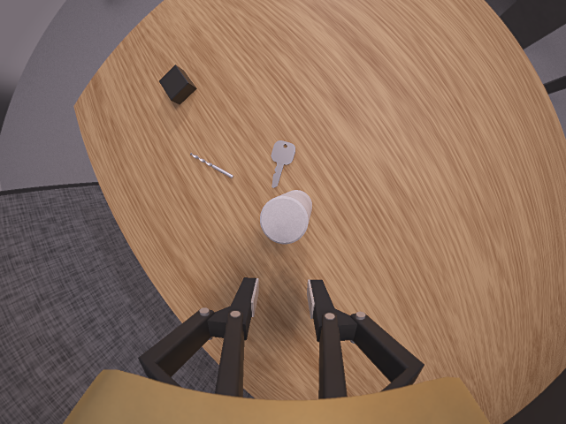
Q: How far into the scene is the key at (281,158), counting from the camera?
A. 2.4 inches
B. 8.8 inches
C. 1.3 inches
D. 4.6 inches
A: B. 8.8 inches
Q: How far into the scene is the spot at pixel (156,144), counting from the camera?
A. 21.5 inches
B. 14.5 inches
C. 31.9 inches
D. 9.8 inches
A: D. 9.8 inches
Q: How far into the scene is the cylinder at (286,216), counting from the camera?
A. 5.8 inches
B. 9.8 inches
C. 28.2 inches
D. 16.7 inches
A: A. 5.8 inches
Q: How far into the scene is the spot at pixel (441,60), counting from the camera?
A. 12.6 inches
B. 7.1 inches
C. 22.4 inches
A: B. 7.1 inches
